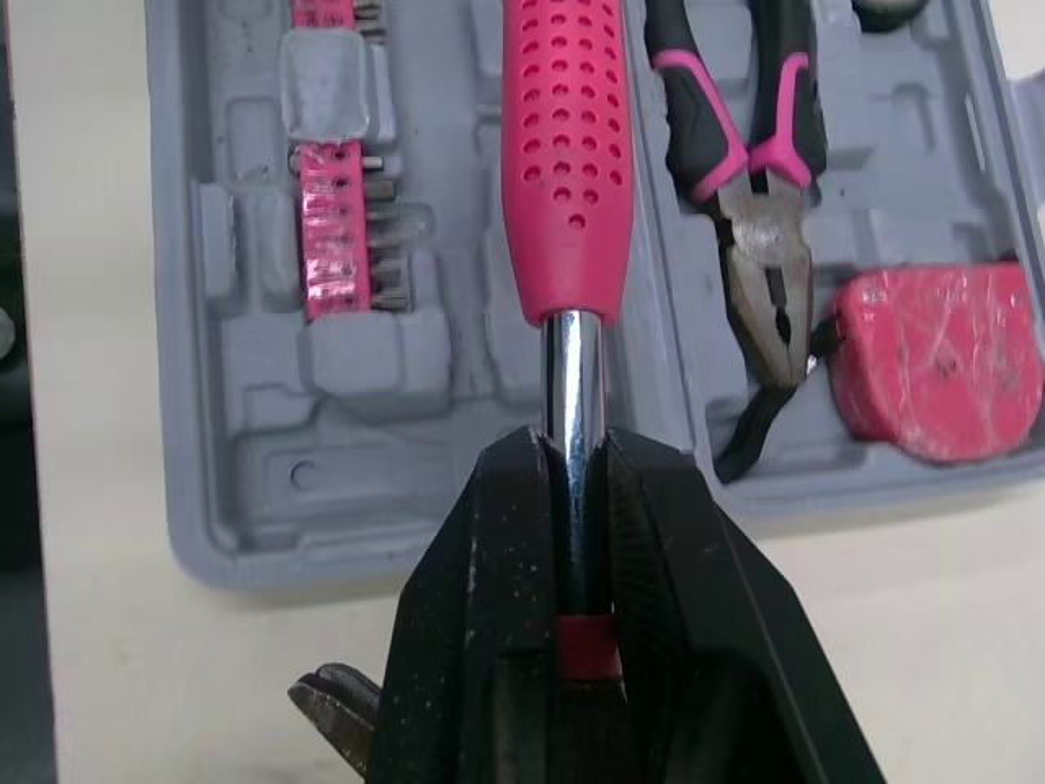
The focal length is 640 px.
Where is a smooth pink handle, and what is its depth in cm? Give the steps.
Pixel: (567, 167)
Edge pixels: (503, 162), (632, 162)
Size in pixels = 632 - 503 = 129 px
Physical size: about 2.1 cm
Depth = focal length * physical size / size in pixels = 640 * 2.1 / 129 = 10.4 cm
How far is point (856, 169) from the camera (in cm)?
19.2
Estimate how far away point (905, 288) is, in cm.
17.9
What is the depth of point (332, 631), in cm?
16.2
